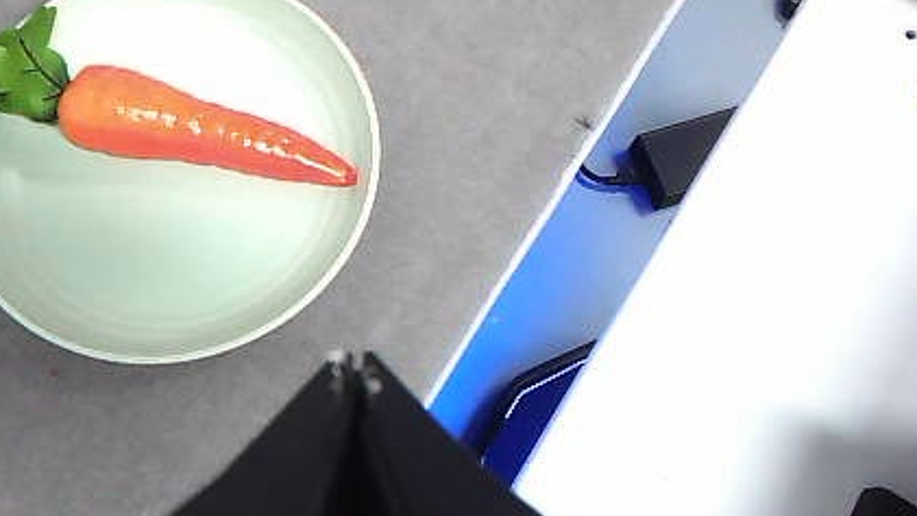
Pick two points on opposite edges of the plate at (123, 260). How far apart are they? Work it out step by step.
True span ≈ 19.6 cm
Edge pixels: (19, 321), (312, 13)
Span in pixels = √((312 − 19)² + (321 − 13)²) = 425 px
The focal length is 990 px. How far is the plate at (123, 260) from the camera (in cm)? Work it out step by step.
Depth = focal length × true span / span in pixels = 990 × 19.6 / 425 = 45.7 cm
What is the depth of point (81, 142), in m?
0.47
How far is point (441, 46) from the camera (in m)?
0.51
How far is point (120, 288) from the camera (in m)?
0.46
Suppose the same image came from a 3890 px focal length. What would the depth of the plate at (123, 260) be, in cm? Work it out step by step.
Depth = focal length × true span / span in pixels = 3890 × 19.6 / 425 = 179.4 cm
